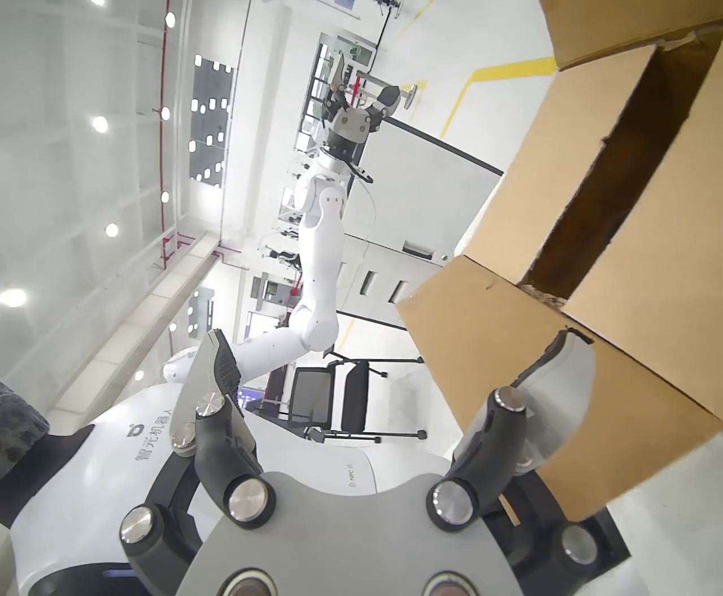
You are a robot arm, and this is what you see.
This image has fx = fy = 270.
What distance is the spot at (130, 167) from the camera at in feet? A rough figure will do. Just the number.
12
Which is the more faraway one, the spot at (353, 188) or the spot at (100, 144)?
spot at (100, 144)
The spot at (117, 456) vs the spot at (179, 185): is the first one farther from the camera?
no
What is the distance between the camera and the spot at (188, 321) in feet? A rough figure will do. Just the number.
17
Estimate, in the real 3D scene, the distance from the spot at (188, 321) to the spot at (117, 456). Measure in feet. A rough figure will do. Just the number.
19
Where along the depth axis is the spot at (283, 94), counting from the camera in feet? A rough figure will do. Just the number.
13
Distance between the spot at (283, 94) and the spot at (179, 185) please
Measure in feet. A rough figure will do. Just the number.
8
